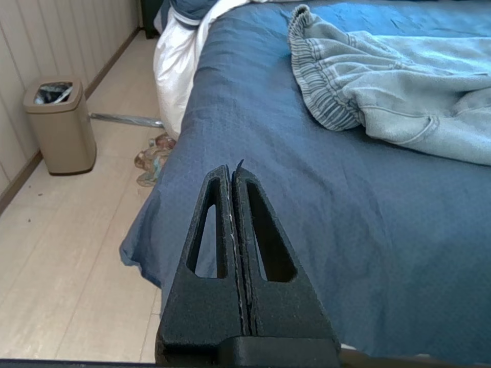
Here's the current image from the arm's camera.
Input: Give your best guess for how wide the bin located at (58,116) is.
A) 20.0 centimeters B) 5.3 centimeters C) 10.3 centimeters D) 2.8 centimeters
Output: A)
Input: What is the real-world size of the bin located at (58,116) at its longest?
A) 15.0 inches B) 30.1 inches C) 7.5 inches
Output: A)
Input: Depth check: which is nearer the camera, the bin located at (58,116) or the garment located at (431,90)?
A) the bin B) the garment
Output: B)
